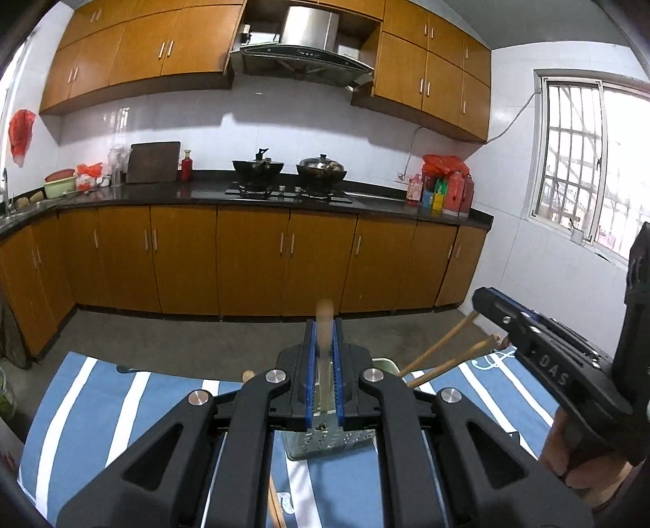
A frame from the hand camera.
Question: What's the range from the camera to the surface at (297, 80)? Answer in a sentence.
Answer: That's 1.46 meters.

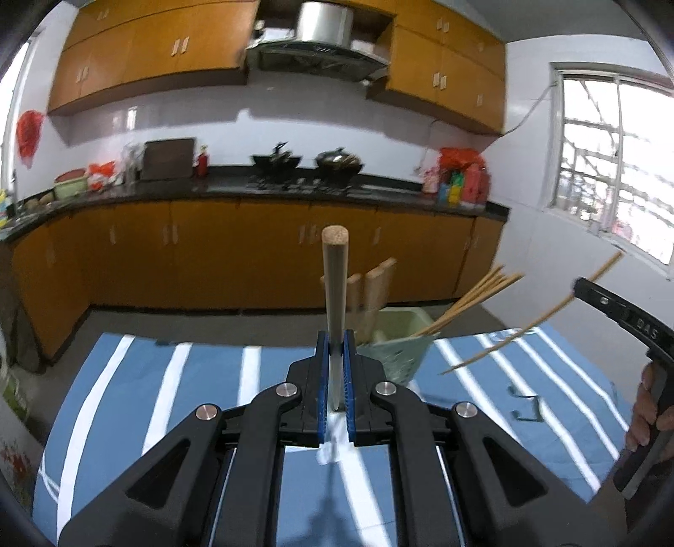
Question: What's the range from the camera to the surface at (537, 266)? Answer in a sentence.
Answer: That's 1.49 meters.

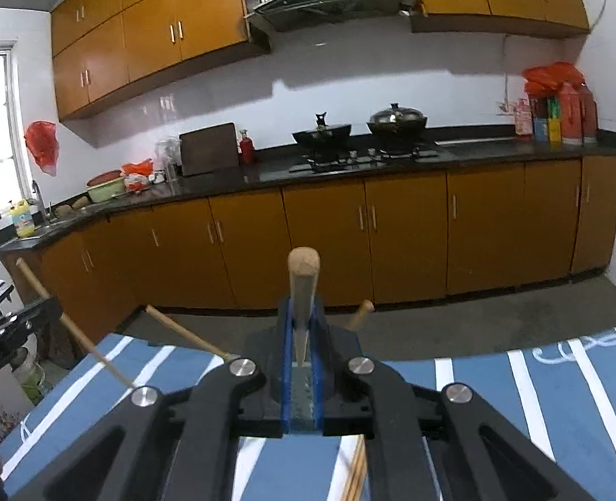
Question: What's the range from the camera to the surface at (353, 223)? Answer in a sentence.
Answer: That's 1.47 meters.

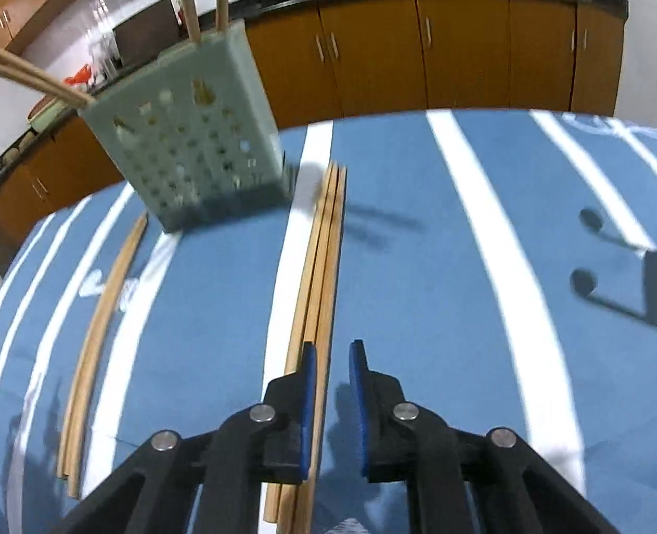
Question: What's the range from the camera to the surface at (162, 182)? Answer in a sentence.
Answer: That's 0.23 meters.

